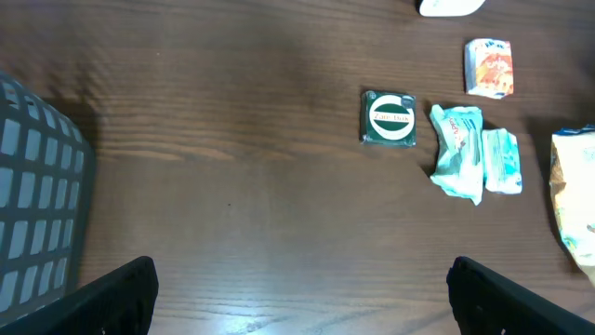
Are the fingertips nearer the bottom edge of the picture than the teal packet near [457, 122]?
Yes

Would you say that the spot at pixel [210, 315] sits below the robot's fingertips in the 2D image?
Yes

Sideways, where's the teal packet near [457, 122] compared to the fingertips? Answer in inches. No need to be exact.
Right 8 in

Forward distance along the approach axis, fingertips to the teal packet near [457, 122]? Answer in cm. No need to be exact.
About 29 cm

